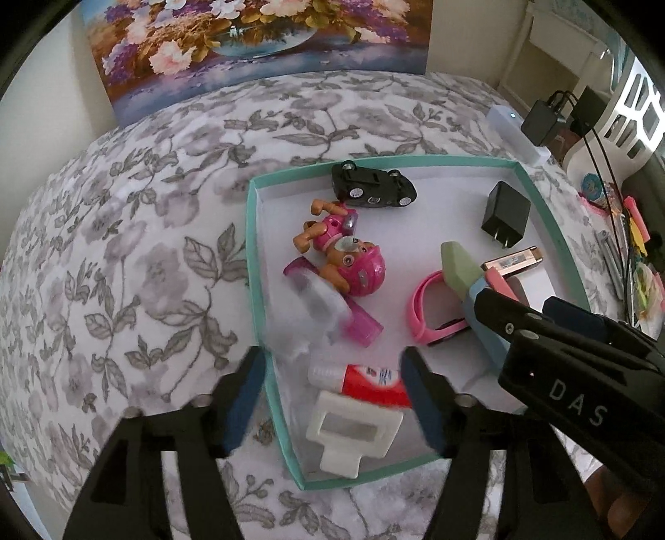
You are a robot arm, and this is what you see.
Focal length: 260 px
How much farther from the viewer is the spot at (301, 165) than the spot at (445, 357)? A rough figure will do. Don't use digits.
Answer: Sixty-three millimetres.
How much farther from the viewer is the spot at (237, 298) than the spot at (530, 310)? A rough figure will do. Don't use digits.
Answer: One hundred millimetres.
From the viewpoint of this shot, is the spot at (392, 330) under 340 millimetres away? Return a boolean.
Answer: True
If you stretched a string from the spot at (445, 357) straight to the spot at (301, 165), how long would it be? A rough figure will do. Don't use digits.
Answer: Two hundred sixteen millimetres.
